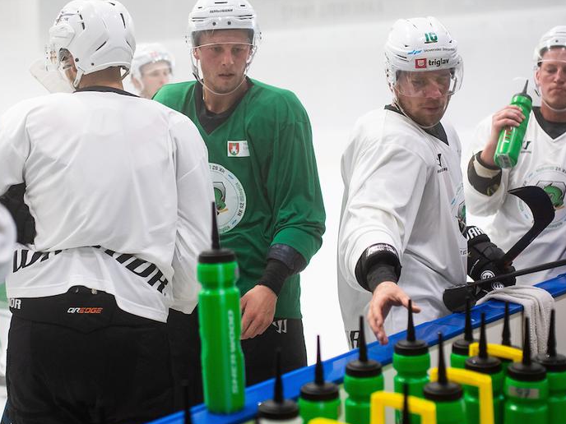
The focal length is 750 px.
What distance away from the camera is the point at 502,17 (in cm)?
560

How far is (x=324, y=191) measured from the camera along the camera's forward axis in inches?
229

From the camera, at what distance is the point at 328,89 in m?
6.27

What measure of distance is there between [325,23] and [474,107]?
1.42m

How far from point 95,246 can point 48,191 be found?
5.5 inches

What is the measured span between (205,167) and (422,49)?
63 cm

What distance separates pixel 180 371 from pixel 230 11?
0.99 meters

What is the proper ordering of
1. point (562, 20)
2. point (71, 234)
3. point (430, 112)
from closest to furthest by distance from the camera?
point (71, 234) → point (430, 112) → point (562, 20)

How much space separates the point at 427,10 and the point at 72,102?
185 inches

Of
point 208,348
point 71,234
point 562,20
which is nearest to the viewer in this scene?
point 208,348

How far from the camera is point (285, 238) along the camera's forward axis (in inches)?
77.4

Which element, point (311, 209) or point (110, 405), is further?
point (311, 209)

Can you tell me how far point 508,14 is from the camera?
5.59 m

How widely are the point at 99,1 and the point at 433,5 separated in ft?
14.7

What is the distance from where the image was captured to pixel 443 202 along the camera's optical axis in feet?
5.97

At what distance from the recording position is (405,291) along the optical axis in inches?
69.9

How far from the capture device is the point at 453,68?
189 cm

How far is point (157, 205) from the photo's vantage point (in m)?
1.54

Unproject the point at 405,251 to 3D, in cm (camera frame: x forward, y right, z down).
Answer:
(181, 30, 10)

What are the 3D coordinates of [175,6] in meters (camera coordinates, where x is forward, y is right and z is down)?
(6.64, -0.94, -1.80)

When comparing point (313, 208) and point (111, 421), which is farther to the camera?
point (313, 208)

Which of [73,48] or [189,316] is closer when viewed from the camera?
[73,48]

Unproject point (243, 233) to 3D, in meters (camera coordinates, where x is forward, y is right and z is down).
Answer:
(2.10, -0.11, 0.06)
